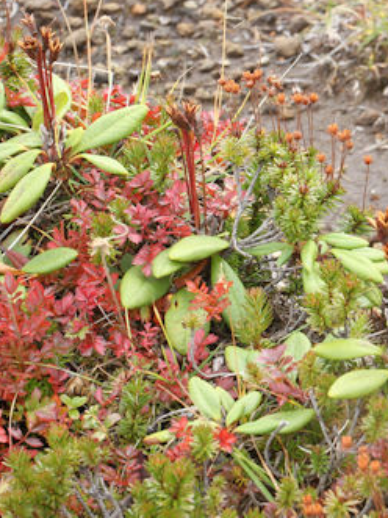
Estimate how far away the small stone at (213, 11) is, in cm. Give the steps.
Edge pixels: (199, 10), (223, 15)
True size ~ 16.6 cm
Apparent size = sqrt((223 - 199)**2 + (15 - 10)**2) = 25 px
Focal length ~ 830 px
Depth = focal length * true size / apparent size = 830 * 16.6 / 25 = 551.1 cm
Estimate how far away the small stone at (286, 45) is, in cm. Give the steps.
Edge pixels: (273, 46), (301, 46)
True size ~ 18.6 cm
Apparent size = 301 - 273 = 28 px
Depth = focal length * true size / apparent size = 830 * 18.6 / 28 = 551.4 cm
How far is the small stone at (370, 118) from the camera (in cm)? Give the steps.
Edge pixels: (357, 117), (380, 117)
True size ~ 13.6 cm
Apparent size = 380 - 357 = 23 px
Depth = focal length * true size / apparent size = 830 * 13.6 / 23 = 490.8 cm
